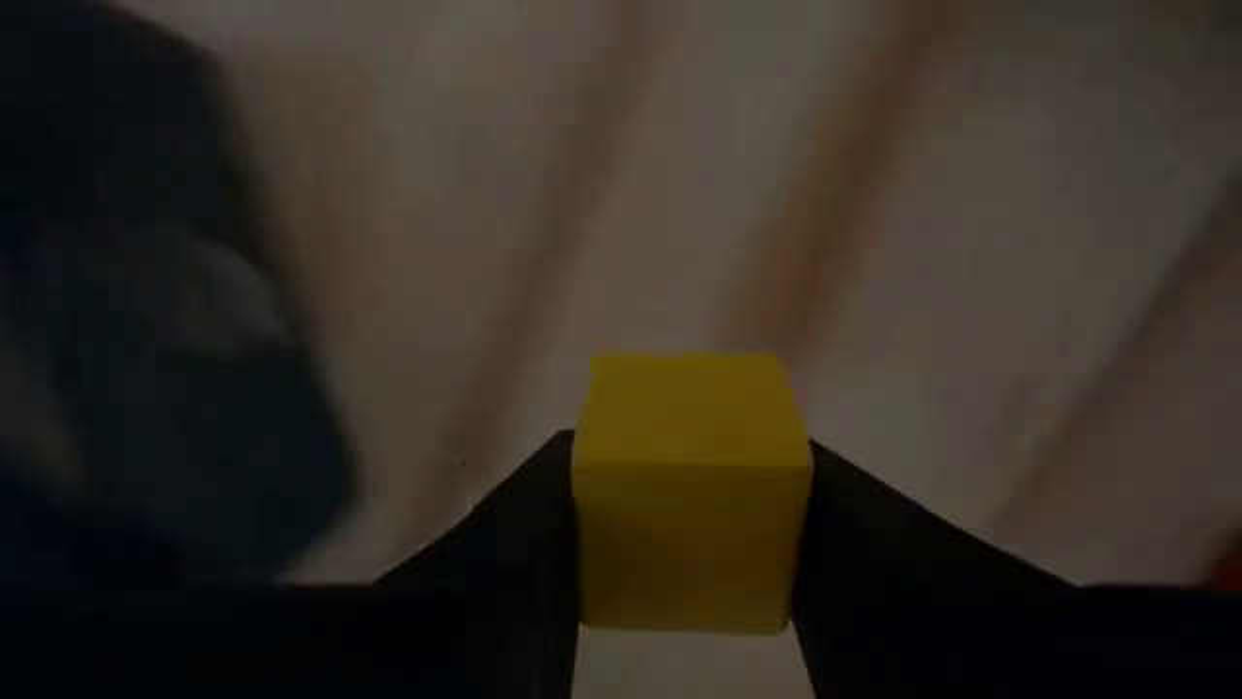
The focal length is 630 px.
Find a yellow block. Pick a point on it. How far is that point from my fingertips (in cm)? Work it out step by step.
Where the fingertips would meet: at (683, 465), depth ~ 11.0 cm
Yellow block: at (691, 449), depth ~ 7.9 cm
Ahead = object depth - fingertip depth = 7.9 - 11.0 = -3.1 cm
Right of the fingertips ~ -0.2 cm
Down from the fingertips ~ -0.7 cm
Distance = sqrt(ahead**2 + right**2 + down**2) = sqrt((-3.1)**2 + (-0.2)**2 + (-0.7)**2) = 3.2 cm
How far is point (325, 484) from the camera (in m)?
0.203
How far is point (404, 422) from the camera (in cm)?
21.6
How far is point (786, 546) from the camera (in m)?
0.082
